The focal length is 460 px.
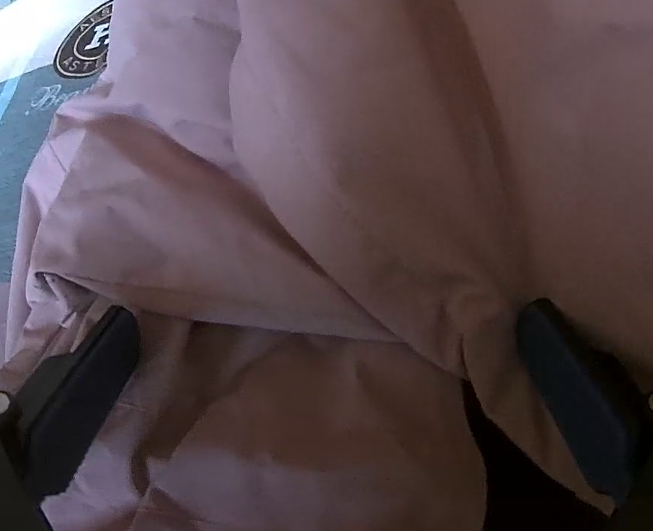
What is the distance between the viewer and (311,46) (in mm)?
92

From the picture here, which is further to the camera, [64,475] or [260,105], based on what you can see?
[260,105]

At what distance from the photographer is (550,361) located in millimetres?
89

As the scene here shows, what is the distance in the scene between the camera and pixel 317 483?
9.0cm

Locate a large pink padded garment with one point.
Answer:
(513, 91)

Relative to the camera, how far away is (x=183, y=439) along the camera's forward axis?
9.6cm

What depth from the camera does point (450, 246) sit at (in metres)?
0.098

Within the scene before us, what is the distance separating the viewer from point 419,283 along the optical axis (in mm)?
100

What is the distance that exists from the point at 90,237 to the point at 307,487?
80mm

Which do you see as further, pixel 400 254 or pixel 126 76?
pixel 126 76

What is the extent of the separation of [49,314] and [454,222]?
0.367 ft

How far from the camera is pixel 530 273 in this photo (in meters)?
0.101

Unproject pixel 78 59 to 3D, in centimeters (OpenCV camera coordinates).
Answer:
(-14.8, -11.4, 22.3)

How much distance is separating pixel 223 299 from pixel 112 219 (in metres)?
0.037

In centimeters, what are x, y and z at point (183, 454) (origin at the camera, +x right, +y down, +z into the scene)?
(-3.1, 4.3, 9.4)

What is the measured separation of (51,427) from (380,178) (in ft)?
0.267

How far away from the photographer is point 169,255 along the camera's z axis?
0.109 m
